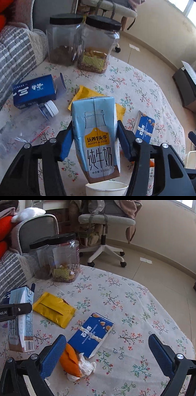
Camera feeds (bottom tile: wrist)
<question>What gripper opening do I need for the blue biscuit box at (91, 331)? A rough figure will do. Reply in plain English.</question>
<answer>I'd put it at 6 centimetres.</answer>
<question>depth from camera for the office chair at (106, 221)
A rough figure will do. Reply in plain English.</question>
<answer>I'd say 56 centimetres.</answer>
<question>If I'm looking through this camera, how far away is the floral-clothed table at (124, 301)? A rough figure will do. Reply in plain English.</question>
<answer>Somewhere near 30 centimetres.</answer>
